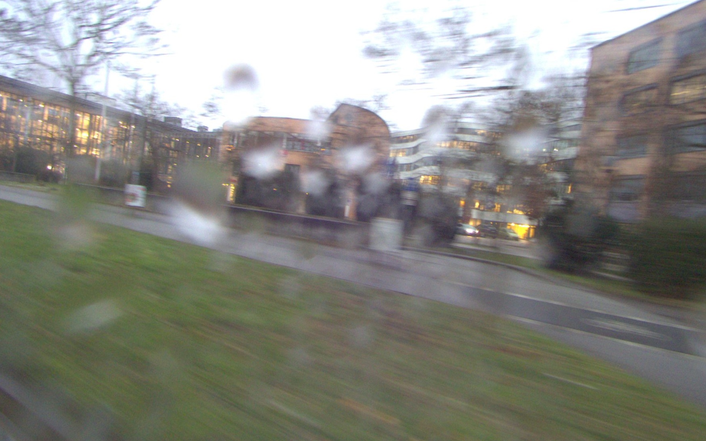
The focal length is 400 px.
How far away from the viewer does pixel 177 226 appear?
583 inches

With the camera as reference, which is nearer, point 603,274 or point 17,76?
point 17,76

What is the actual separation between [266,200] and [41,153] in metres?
27.6

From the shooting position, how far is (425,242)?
57.5 ft

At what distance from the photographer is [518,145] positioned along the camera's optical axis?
17.0 ft

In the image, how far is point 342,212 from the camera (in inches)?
866

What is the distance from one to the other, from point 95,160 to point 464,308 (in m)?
41.4

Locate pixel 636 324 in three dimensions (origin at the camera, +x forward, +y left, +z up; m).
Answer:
(6.99, -5.12, -1.81)

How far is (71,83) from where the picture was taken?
448 inches

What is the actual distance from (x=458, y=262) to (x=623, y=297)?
489 centimetres

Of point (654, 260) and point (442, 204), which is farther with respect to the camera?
point (442, 204)

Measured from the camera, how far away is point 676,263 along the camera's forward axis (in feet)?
32.8

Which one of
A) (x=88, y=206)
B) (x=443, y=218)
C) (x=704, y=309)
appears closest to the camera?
(x=704, y=309)

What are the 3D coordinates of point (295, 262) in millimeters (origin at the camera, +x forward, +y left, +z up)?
(9652, 1392, -992)

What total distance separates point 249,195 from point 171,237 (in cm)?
1470

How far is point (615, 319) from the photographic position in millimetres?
7237

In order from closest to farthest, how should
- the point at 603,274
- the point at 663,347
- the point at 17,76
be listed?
the point at 663,347, the point at 17,76, the point at 603,274

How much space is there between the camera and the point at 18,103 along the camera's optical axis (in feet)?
38.2

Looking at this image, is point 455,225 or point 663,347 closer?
point 663,347

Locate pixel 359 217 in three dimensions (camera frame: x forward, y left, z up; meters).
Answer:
(21.68, -0.38, 0.14)

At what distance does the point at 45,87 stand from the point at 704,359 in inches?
642

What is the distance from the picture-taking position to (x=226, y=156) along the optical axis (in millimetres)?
21067

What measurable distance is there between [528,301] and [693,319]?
3411 millimetres
